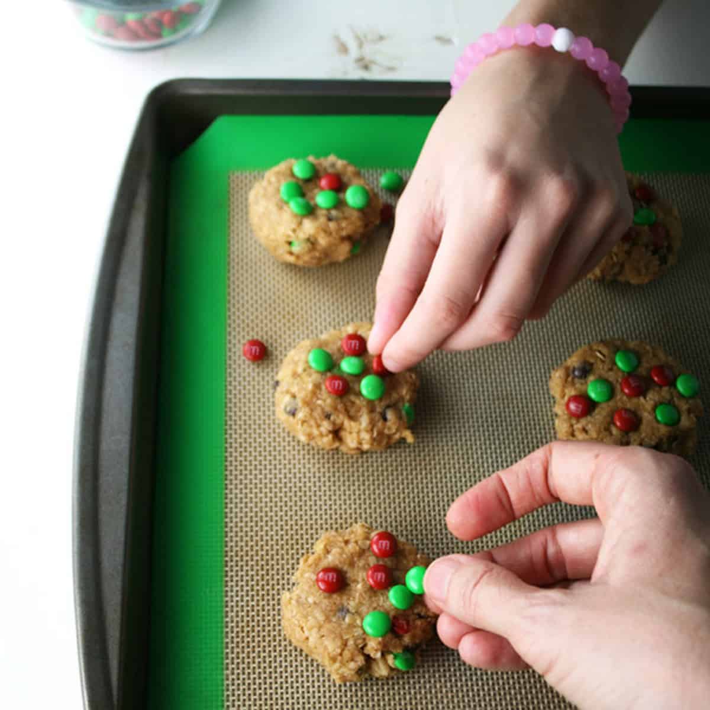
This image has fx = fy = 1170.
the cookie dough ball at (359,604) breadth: 66 millimetres
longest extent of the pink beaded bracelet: 65 millimetres
